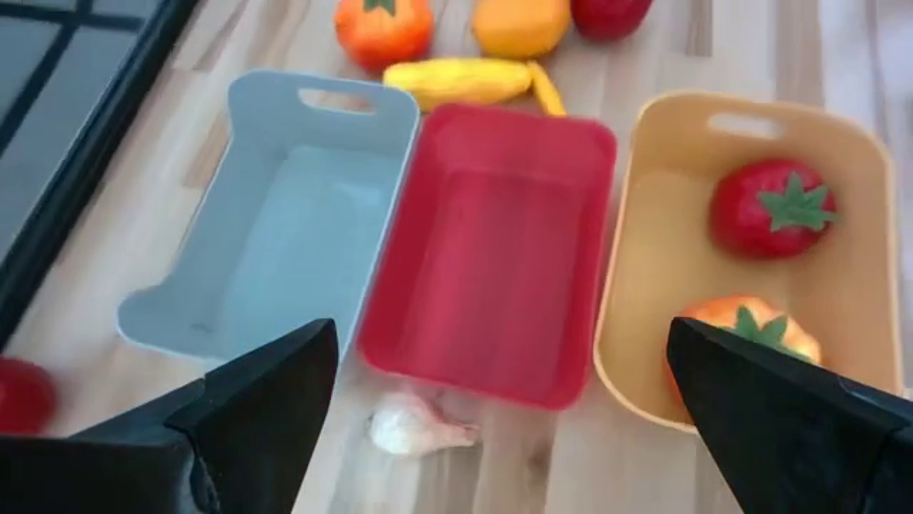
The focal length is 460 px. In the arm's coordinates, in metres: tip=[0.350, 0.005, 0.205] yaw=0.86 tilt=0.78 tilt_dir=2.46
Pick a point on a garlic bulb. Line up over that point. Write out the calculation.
Garlic bulb: pixel (410, 430)
Where the gripper would land: (489, 426)
Gap right in the image ≈ -0.046 m
Gap up in the image ≈ -0.005 m
Image right, in the arm's axes = (cos(yaw), sin(yaw)) = (cos(0.86), sin(0.86)) = (0.652, 0.758)
Image up, in the arm's axes = (-sin(yaw), cos(yaw)) = (-0.758, 0.652)
Move = gap right · image right + gap up · image up = -0.046 · (0.652, 0.758) + (-0.005) · (-0.758, 0.652) = (-0.026, -0.038) m
Target = tip + move = (0.350, 0.005) + (-0.026, -0.038) = (0.324, -0.033) m
Distance to move = √((-0.026)² + (-0.038)²) = 0.046 m
Lined up already (within 0.02 m)? 0.046 ≥ 0.02, so no
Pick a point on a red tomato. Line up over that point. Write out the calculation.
Red tomato: pixel (772, 204)
Where the gripper would land: (489, 426)
Gap right in the image ≈ 0.170 m
Gap up in the image ≈ 0.115 m
Image right, in the arm's axes = (cos(yaw), sin(yaw)) = (cos(0.86), sin(0.86)) = (0.652, 0.758)
Image up, in the arm's axes = (-sin(yaw), cos(yaw)) = (-0.758, 0.652)
Move = gap right · image right + gap up · image up = 0.170 · (0.652, 0.758) + 0.115 · (-0.758, 0.652) = (0.024, 0.204) m
Target = tip + move = (0.350, 0.005) + (0.024, 0.204) = (0.374, 0.209) m
Distance to move = √(0.024² + 0.204²) = 0.205 m
Lined up already (within 0.02 m)? 0.205 ≥ 0.02, so no
